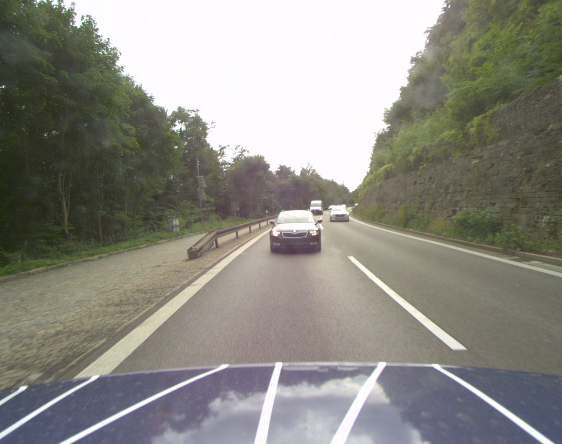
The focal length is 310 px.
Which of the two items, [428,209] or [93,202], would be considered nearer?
[428,209]

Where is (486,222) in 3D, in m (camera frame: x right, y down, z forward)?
(7.29, 0.01, 10.92)

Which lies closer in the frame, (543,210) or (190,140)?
(543,210)

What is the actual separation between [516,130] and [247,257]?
11614 millimetres

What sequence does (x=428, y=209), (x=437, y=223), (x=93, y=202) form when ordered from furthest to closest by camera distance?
1. (x=93, y=202)
2. (x=428, y=209)
3. (x=437, y=223)

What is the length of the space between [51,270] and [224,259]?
25.0ft

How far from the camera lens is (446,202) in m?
15.2

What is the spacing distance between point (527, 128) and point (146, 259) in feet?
52.0

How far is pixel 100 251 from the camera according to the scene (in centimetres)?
1745

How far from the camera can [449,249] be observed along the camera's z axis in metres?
11.1

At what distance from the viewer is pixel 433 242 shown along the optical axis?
511 inches

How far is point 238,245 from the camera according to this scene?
13647 mm

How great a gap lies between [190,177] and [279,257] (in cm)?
4279

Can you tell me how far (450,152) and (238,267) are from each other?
14.5m

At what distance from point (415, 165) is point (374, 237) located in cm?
988

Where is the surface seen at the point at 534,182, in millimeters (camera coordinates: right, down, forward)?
(8038, -1250, 9712)

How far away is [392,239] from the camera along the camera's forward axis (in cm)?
1434

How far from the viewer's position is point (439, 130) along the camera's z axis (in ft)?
69.3

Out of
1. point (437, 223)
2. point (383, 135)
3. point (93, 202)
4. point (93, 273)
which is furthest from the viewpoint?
point (383, 135)

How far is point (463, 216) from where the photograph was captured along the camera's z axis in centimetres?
1222

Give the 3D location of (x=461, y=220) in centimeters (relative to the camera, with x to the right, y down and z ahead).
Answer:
(718, -9, 1228)

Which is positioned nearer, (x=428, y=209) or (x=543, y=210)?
(x=543, y=210)

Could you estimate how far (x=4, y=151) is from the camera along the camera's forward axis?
63.3 ft
